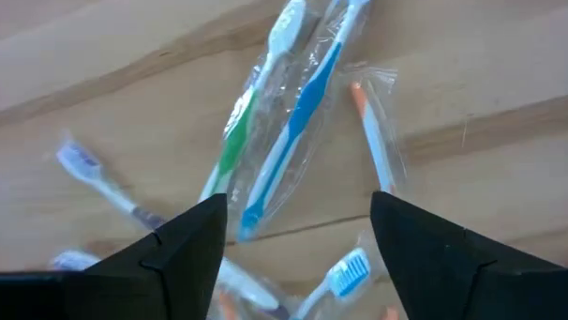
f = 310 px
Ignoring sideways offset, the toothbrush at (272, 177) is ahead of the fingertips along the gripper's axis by 74 mm.
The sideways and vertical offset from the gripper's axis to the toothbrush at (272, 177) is 14 mm to the left and 22 mm down.
